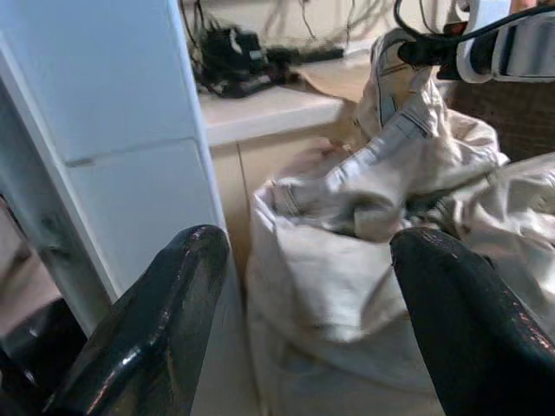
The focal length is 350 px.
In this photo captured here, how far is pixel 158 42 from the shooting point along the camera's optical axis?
30.4 cm

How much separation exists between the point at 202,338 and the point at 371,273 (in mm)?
220

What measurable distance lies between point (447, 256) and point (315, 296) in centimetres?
23.0

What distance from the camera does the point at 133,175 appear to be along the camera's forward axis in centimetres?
34.4

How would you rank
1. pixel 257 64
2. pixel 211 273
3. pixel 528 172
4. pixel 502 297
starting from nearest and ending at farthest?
pixel 502 297, pixel 211 273, pixel 528 172, pixel 257 64

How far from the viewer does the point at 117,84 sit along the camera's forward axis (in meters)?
0.305

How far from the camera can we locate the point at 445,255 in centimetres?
7.8

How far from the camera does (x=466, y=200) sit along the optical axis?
1.164ft

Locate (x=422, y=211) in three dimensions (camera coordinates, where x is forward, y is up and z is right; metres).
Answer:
(0.376, -0.003, 0.150)

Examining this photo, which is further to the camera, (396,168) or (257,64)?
(257,64)

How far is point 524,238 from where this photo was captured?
293mm

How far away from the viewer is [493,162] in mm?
386

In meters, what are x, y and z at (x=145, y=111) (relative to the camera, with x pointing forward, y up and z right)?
(0.323, 0.089, -0.124)

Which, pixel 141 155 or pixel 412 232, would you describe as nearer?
pixel 412 232

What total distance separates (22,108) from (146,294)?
30.6 cm

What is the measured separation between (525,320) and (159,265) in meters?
0.069

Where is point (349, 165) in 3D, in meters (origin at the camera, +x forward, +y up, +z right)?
(0.383, 0.046, 0.074)

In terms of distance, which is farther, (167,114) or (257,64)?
(257,64)

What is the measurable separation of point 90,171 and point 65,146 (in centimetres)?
2.9

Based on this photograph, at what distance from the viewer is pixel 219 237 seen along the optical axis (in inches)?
3.85

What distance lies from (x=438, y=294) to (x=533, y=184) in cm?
35.8

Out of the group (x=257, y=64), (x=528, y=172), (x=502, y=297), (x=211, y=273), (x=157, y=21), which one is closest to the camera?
(x=502, y=297)

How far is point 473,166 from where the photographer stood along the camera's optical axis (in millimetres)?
402
